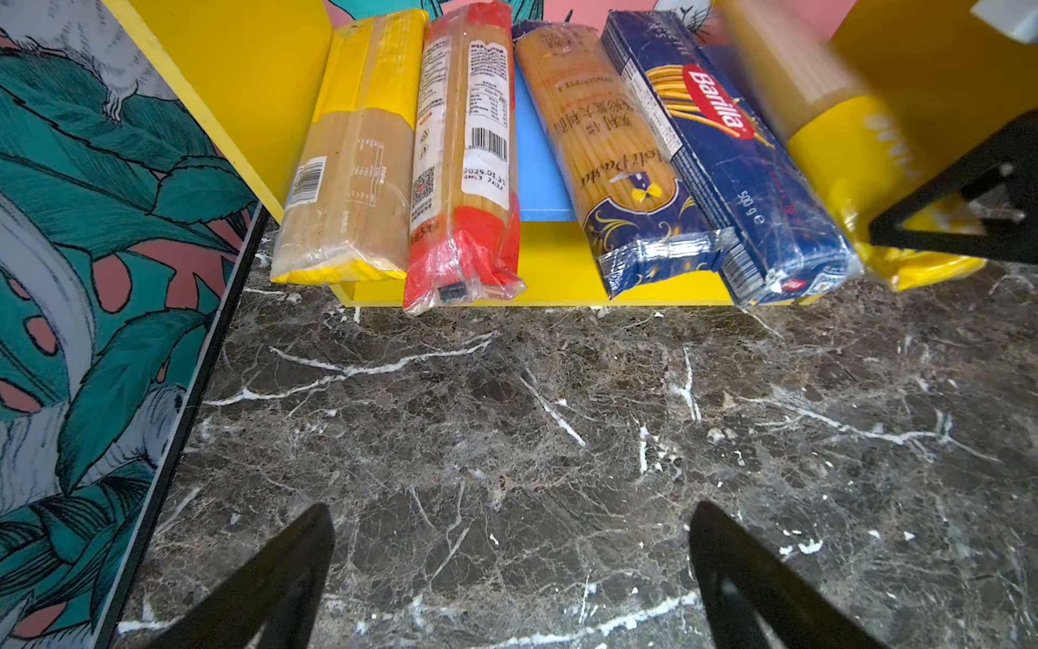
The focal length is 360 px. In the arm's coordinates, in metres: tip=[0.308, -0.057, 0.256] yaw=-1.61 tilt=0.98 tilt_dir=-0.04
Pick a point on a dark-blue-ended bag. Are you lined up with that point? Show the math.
Dark-blue-ended bag: at (618, 168)
Where the gripper would land if lowered straight down: (503, 529)
Gap right in the image ≈ 0.074 m
Gap up in the image ≈ 0.194 m
Image right, in the arm's axes = (cos(yaw), sin(yaw)) = (cos(-1.61), sin(-1.61)) = (-0.039, -0.999)
Image up, in the arm's axes = (-sin(yaw), cos(yaw)) = (0.999, -0.039)
Move = gap right × image right + gap up × image up = 0.074 × (-0.039, -0.999) + 0.194 × (0.999, -0.039) = (0.191, -0.081) m
New position = tip + move = (0.308, -0.057) + (0.191, -0.081) = (0.499, -0.138) m
Distance to move = √(0.191² + (-0.081)²) = 0.207 m
Lined up (within 0.02 m)? 0.207 ≥ 0.02, so no
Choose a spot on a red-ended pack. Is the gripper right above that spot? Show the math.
Red-ended pack: at (464, 168)
Where the gripper would land if lowered straight down: (503, 529)
Gap right in the image ≈ -0.026 m
Gap up in the image ≈ 0.190 m
Image right, in the arm's axes = (cos(yaw), sin(yaw)) = (cos(-1.61), sin(-1.61)) = (-0.039, -0.999)
Image up, in the arm's axes = (-sin(yaw), cos(yaw)) = (0.999, -0.039)
Move = gap right × image right + gap up × image up = -0.026 × (-0.039, -0.999) + 0.190 × (0.999, -0.039) = (0.191, 0.019) m
New position = tip + move = (0.308, -0.057) + (0.191, 0.019) = (0.499, -0.038) m
Distance to move = √(0.191² + 0.019²) = 0.192 m
Lined up (within 0.02 m)? 0.192 ≥ 0.02, so no
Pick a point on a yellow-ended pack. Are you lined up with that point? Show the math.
Yellow-ended pack: at (347, 168)
Where the gripper would land if lowered straight down: (503, 529)
Gap right in the image ≈ -0.104 m
Gap up in the image ≈ 0.195 m
Image right, in the arm's axes = (cos(yaw), sin(yaw)) = (cos(-1.61), sin(-1.61)) = (-0.039, -0.999)
Image up, in the arm's axes = (-sin(yaw), cos(yaw)) = (0.999, -0.039)
Move = gap right × image right + gap up × image up = -0.104 × (-0.039, -0.999) + 0.195 × (0.999, -0.039) = (0.199, 0.096) m
New position = tip + move = (0.308, -0.057) + (0.199, 0.096) = (0.507, 0.039) m
Distance to move = √(0.199² + 0.096²) = 0.221 m
Lined up (within 0.02 m)? 0.221 ≥ 0.02, so no
